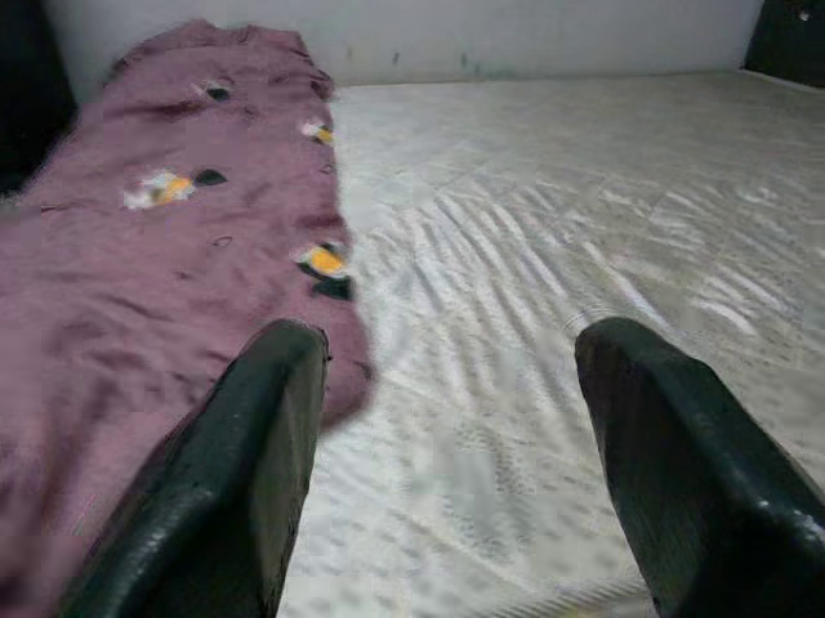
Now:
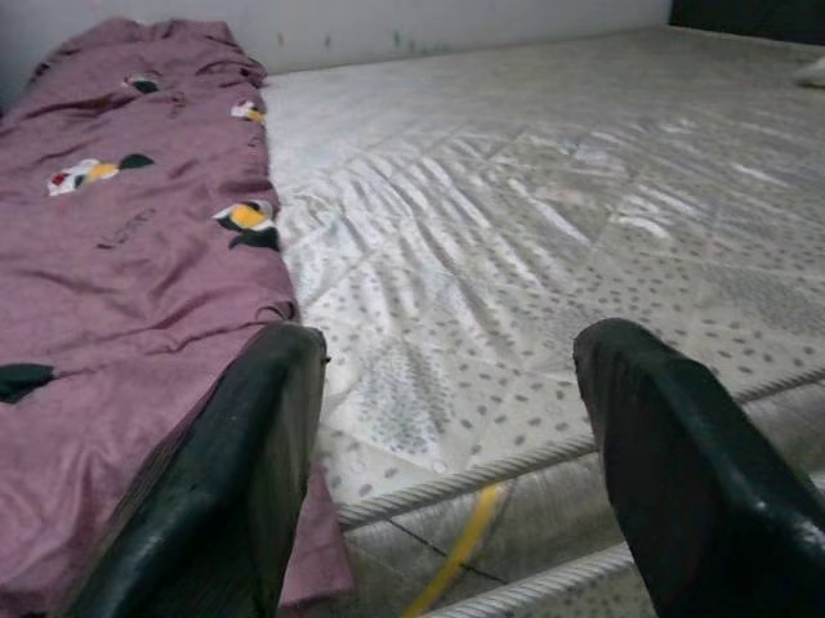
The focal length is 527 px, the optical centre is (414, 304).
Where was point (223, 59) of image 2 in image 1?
[295, 71]
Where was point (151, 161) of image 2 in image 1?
[225, 179]
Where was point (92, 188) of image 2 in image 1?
[170, 205]
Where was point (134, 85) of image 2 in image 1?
[208, 92]
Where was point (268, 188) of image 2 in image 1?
[340, 224]
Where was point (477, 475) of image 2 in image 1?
[567, 601]
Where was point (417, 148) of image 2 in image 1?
[488, 192]
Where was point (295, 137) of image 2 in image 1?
[364, 163]
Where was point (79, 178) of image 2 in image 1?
[156, 191]
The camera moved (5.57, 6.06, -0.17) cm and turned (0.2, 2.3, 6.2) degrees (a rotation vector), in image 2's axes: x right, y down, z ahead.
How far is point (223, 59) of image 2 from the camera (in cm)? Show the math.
Same point in image 1: (295, 71)
Lens distortion: small
Corrected for the turn = (295, 71) rotated by (-0.2, -2.3, -6.2) degrees = (248, 86)
Disparity in y = 86 - 59 = 27 px
Pixels from centre = 86 - 304 = -218 px
Depth = (focal length × move down - pixels from centre × move ahead) / disparity = (527 × 6.06 - (-218) × (-0.17)) / 27 = (3193.62 - 37.06) / 27 = 3156.56 / 27 = 116.9 cm
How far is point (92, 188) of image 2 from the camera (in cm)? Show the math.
Same point in image 1: (170, 205)
Lens distortion: small
Corrected for the turn = (170, 205) rotated by (-0.2, -2.3, -6.2) degrees = (135, 234)
Disparity in y = 234 - 188 = 46 px
Pixels from centre = 234 - 304 = -70 px
Depth = (focal length × move down - pixels from centre × move ahead) / disparity = (527 × 6.06 - (-70) × (-0.17)) / 46 = (3193.62 - 11.9) / 46 = 3181.72 / 46 = 69.2 cm
